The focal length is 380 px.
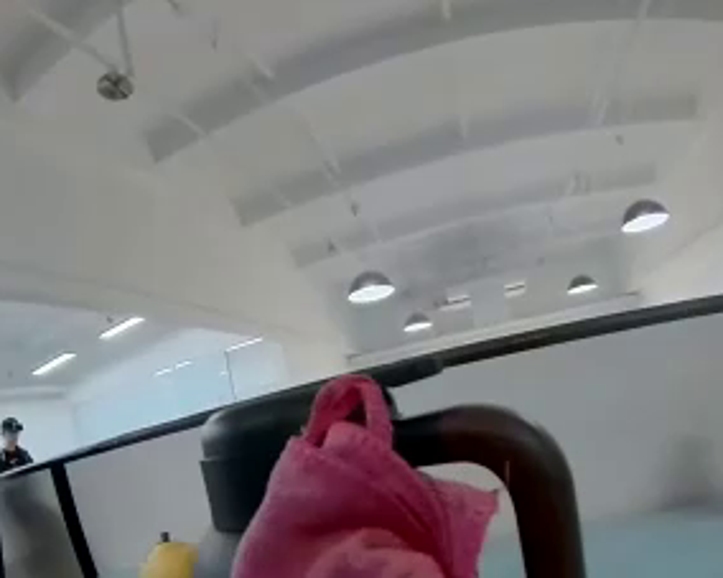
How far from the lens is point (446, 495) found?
9.1 centimetres

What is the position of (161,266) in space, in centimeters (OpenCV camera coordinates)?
(-187.4, -28.4, 362.2)

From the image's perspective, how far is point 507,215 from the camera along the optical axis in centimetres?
504.3

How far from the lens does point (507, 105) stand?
3740 mm

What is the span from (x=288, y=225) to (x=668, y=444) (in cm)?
480.1

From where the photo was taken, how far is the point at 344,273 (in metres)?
5.953

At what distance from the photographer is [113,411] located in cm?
559.8

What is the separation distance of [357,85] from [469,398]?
3533mm

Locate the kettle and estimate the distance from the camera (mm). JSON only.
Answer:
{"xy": [248, 457], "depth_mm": 141}

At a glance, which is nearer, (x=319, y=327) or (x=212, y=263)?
(x=212, y=263)

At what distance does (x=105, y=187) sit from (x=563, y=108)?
4318 mm

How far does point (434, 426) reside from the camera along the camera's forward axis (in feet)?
0.426

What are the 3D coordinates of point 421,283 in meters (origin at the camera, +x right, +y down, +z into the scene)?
(0.945, -0.099, 6.230)

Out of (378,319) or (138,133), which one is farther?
(378,319)

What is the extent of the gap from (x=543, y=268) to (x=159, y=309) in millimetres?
5333

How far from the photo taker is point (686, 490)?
0.327 meters

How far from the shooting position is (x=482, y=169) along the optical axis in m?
4.408

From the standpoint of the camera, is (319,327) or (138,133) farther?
(319,327)
